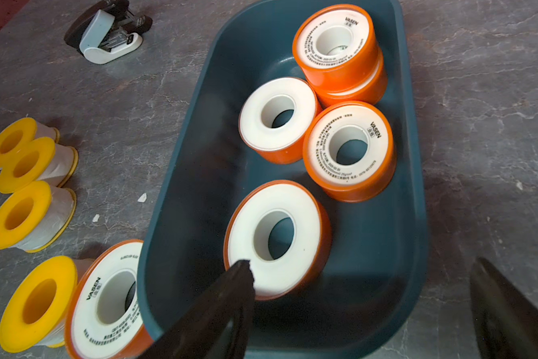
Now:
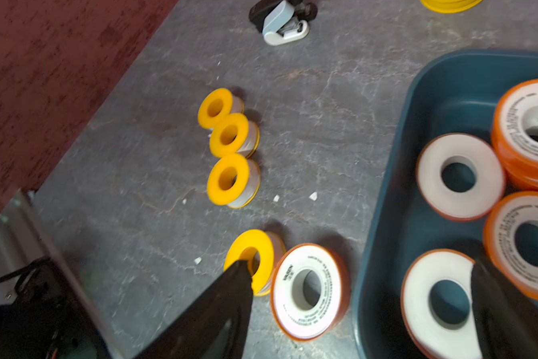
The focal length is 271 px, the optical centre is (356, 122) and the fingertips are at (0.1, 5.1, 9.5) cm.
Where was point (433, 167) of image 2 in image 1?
[254, 114]
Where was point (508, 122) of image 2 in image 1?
[306, 48]
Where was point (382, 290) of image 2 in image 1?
[192, 247]
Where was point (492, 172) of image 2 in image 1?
[306, 100]
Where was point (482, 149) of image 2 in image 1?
[297, 85]
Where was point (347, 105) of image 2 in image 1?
[182, 97]
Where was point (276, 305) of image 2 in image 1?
[74, 335]
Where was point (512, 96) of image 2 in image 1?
[308, 28]
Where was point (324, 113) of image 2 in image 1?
[157, 111]
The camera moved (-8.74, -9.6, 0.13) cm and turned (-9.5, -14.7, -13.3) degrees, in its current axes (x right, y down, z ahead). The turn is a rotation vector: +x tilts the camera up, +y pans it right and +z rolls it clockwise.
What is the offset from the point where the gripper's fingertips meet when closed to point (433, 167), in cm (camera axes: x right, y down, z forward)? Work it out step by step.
Match in image 1: (254, 114)
Lens distortion: small
With the camera's turn undone = (254, 114) rotated by (9.5, 14.7, 13.3) degrees = (335, 56)
Disparity in y = 56 - 167 = -111 px
Pixels from centre = 56 - 122 = -66 px
Depth = (focal length · move down - pixels from centre · move ahead) / disparity = (271 · (-9.6) - (-66) · 0.13) / (-111) = (-2601.6 - (-8.58)) / (-111) = -2593.02 / (-111) = 23.4 cm
Right of the camera ≈ 6.7 cm
Down from the camera ≈ 3.6 cm
Offset = (right, down, depth) - fingertips = (6.7, 3.6, 23.4) - (0.1, 5.1, 9.5) = (6.6, -1.5, 13.9) cm
Is that point where the fingertips would close? no
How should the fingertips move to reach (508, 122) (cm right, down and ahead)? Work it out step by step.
Match in image 1: (306, 48)
Lens distortion: small
With the camera's turn undone = (306, 48) rotated by (9.5, 14.7, 13.3) degrees = (400, -4)
Disparity in y = -4 - 122 = -126 px
Pixels from centre = -4 - 122 = -126 px
Depth = (focal length · move down - pixels from centre · move ahead) / disparity = (271 · (-9.6) - (-126) · 0.13) / (-126) = (-2601.6 - (-16.38)) / (-126) = -2585.22 / (-126) = 20.5 cm
Right of the camera = (x - centre x) · depth / focal length = (508 - 356) · 20.5 / 271 = 11.5 cm
Down from the camera = (y - centre y) · depth / focal length = (122 - 122) · 20.5 / 271 = 0.0 cm
Offset = (right, down, depth) - fingertips = (11.5, 0.0, 20.5) - (0.1, 5.1, 9.5) = (11.4, -5.1, 11.0) cm
Is that point where the fingertips would close? no
